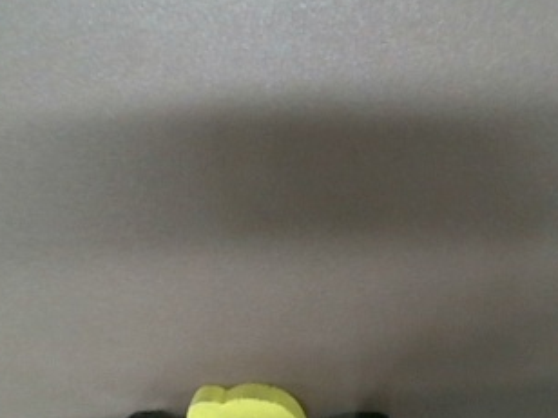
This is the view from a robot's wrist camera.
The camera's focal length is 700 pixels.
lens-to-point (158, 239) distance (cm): 14
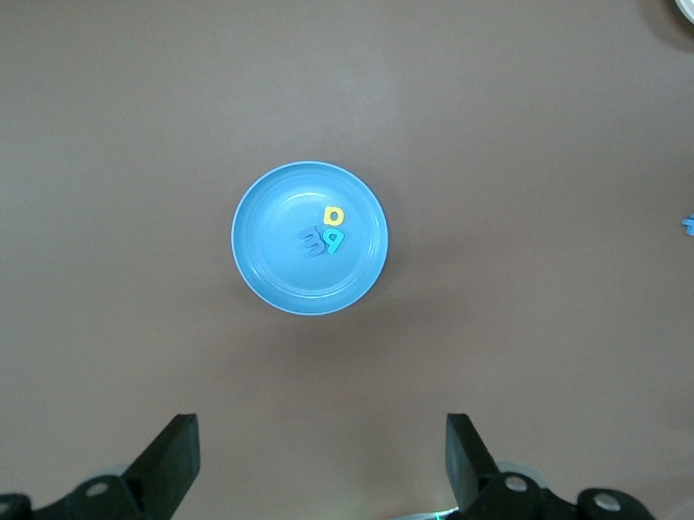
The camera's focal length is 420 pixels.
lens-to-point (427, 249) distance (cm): 56
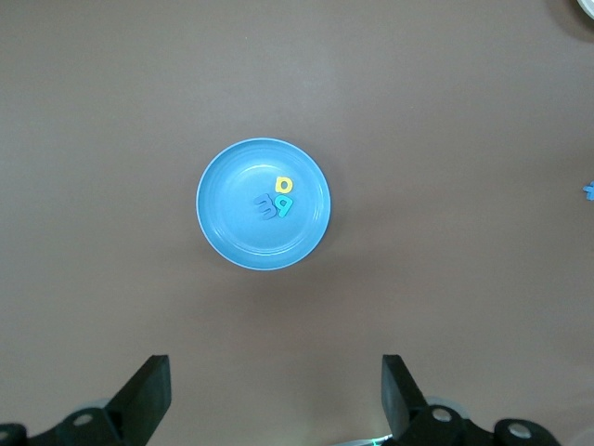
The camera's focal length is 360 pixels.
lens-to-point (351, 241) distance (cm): 57
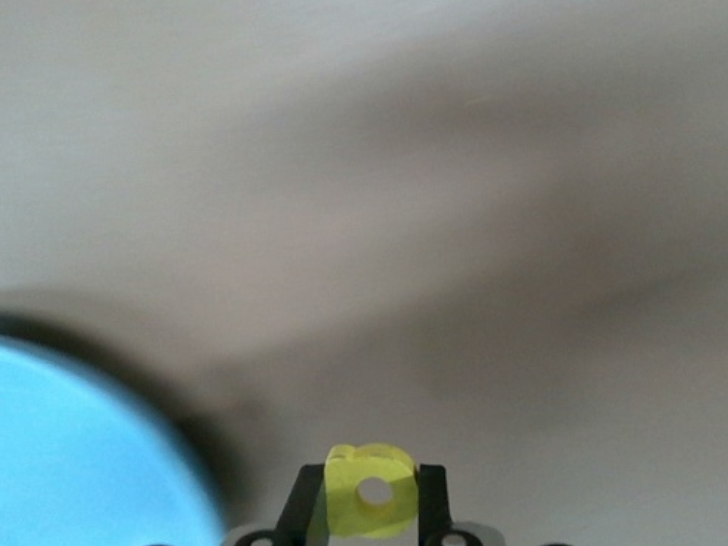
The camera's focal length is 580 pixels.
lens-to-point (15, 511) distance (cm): 27
